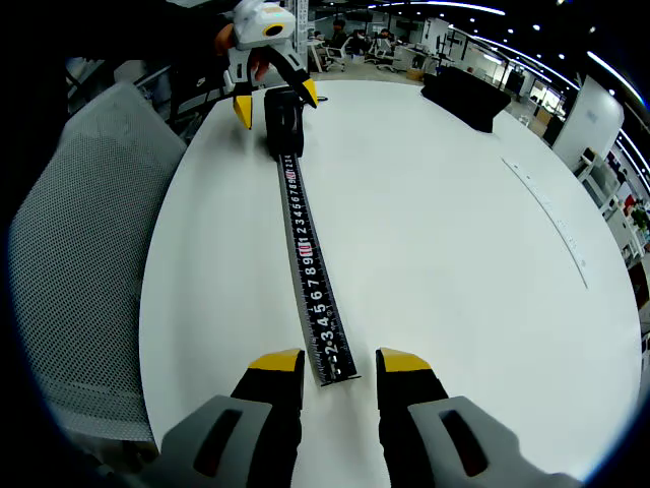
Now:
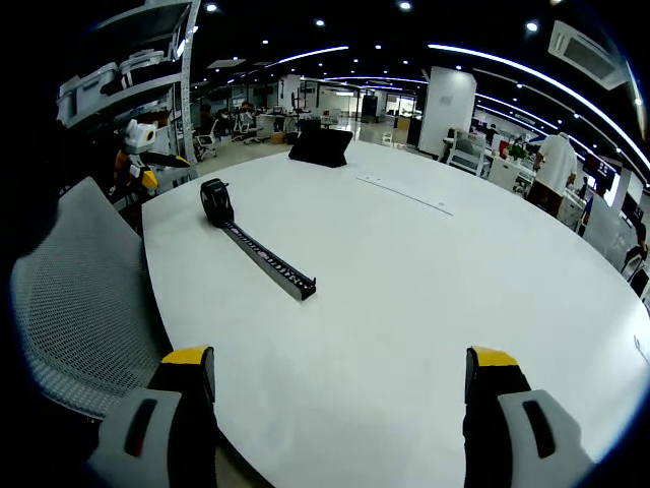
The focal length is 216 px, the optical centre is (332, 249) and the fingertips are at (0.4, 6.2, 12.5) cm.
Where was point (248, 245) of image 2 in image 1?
[289, 199]
